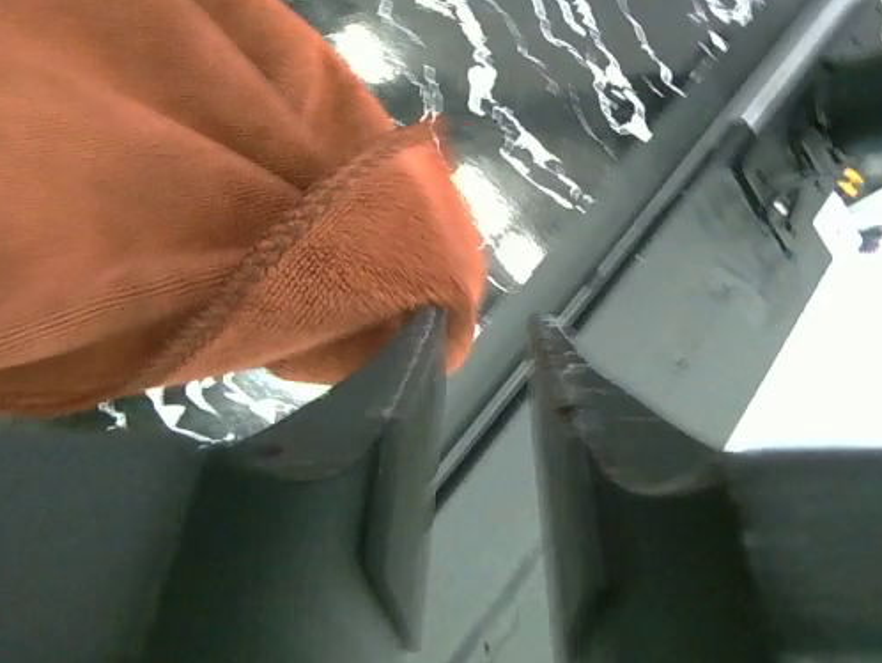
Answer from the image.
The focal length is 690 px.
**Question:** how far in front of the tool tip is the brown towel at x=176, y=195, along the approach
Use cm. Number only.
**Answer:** 6.9

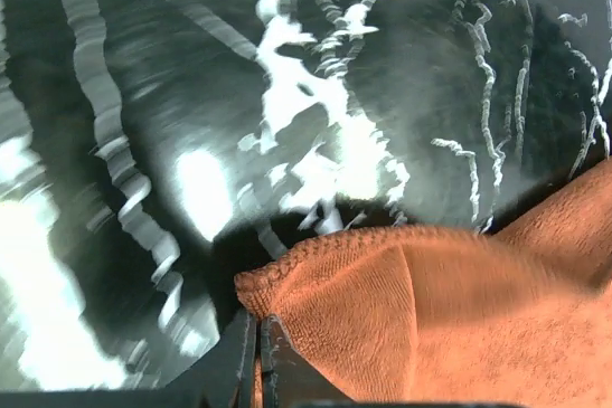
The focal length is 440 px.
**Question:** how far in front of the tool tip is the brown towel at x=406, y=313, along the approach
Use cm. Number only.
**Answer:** 2.1

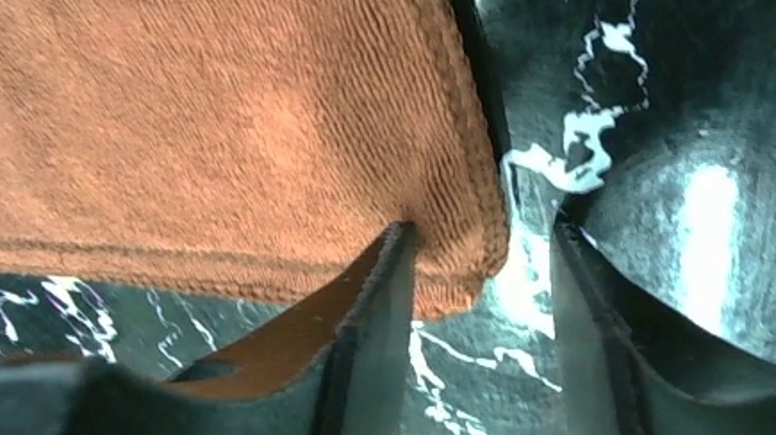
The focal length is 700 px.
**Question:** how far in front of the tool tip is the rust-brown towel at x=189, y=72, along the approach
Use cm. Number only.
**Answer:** 2.2

